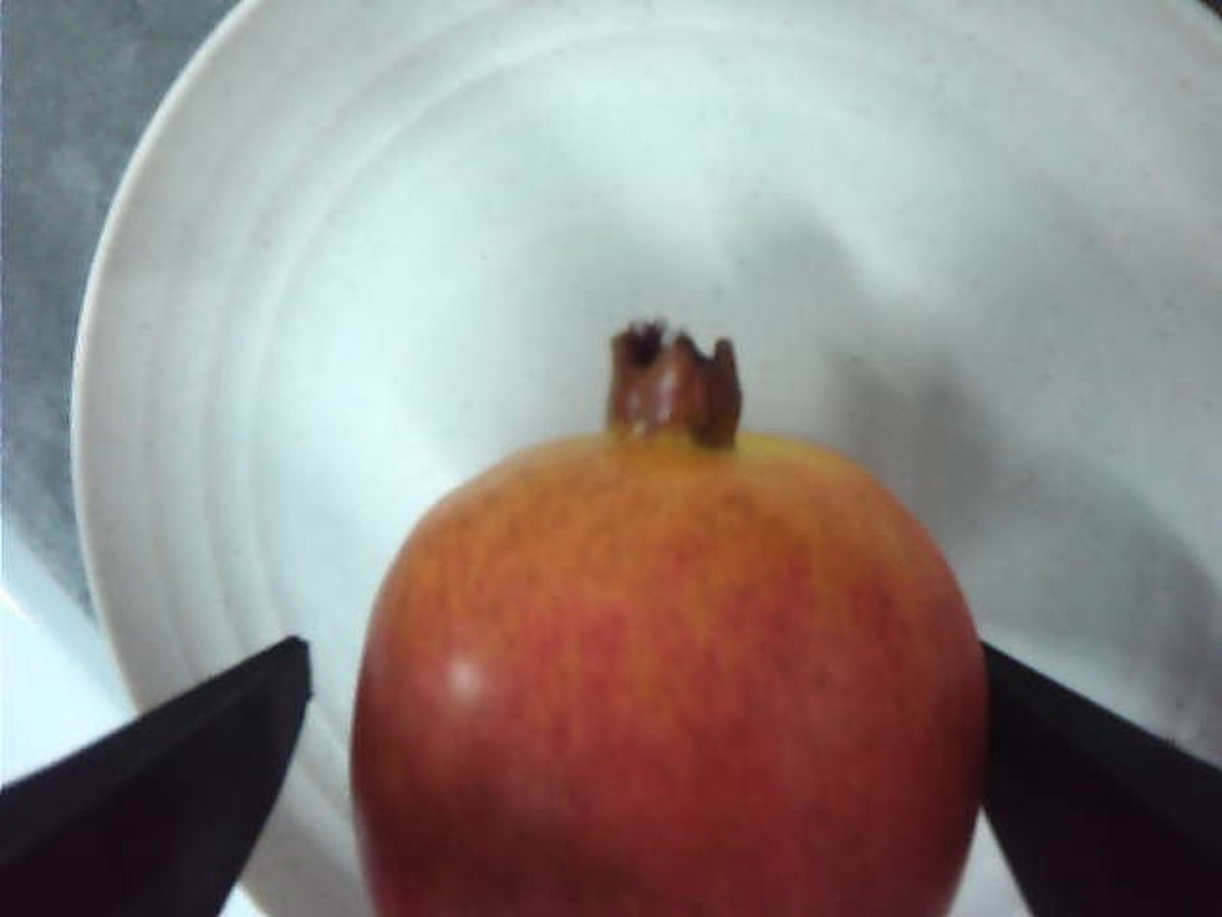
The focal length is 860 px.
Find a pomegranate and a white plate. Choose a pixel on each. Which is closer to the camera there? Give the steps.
Pomegranate: at (669, 667), depth ~ 7.6 cm
White plate: at (382, 287), depth ~ 14.7 cm
Compare the depths: 7.6 < 14.7
Closer: pomegranate
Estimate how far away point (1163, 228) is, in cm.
10.9
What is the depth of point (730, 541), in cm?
8.2
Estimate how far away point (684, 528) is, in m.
0.083
